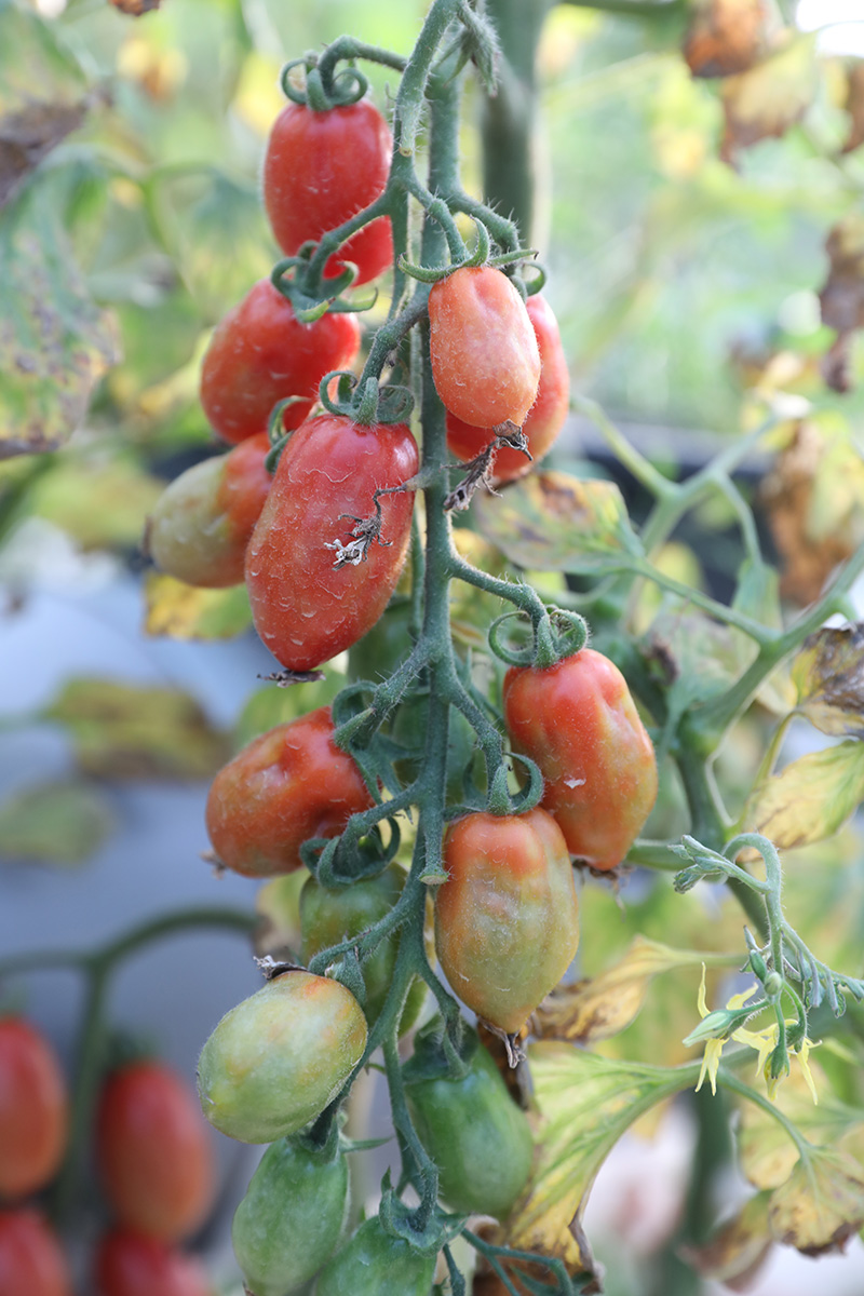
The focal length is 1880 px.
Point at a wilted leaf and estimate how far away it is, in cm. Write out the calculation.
Position in the image: (578, 1136)
Edges: (531, 1249), (609, 1058)
Size in pixels = sqrt((609 - 531)^2 + (1249 - 1058)^2) = 206 px
True size: about 4.4 cm
Depth = focal length * true size / size in pixels = 1880 * 4.4 / 206 = 40.2 cm
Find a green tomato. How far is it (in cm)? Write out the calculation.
Position in the image: (468, 1128)
Edges: (423, 1026), (507, 1213)
Size in pixels = sqrt((507 - 423)^2 + (1213 - 1026)^2) = 205 px
True size: about 3.9 cm
Depth = focal length * true size / size in pixels = 1880 * 3.9 / 205 = 35.8 cm
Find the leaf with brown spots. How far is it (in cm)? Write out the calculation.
Position in the image: (559, 524)
Edges: (474, 512), (635, 534)
Size in pixels = sqrt((635 - 474)^2 + (534 - 512)^2) = 162 px
True size: about 3.7 cm
Depth = focal length * true size / size in pixels = 1880 * 3.7 / 162 = 42.9 cm
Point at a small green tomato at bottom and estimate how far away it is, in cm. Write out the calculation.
Position in the image: (280, 1056)
Edges: (215, 1126), (346, 990)
Size in pixels = sqrt((346 - 215)^2 + (1126 - 990)^2) = 189 px
True size: about 3.3 cm
Depth = focal length * true size / size in pixels = 1880 * 3.3 / 189 = 32.8 cm
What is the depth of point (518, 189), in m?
0.48
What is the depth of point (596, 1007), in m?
0.42
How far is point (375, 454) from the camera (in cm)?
33.6
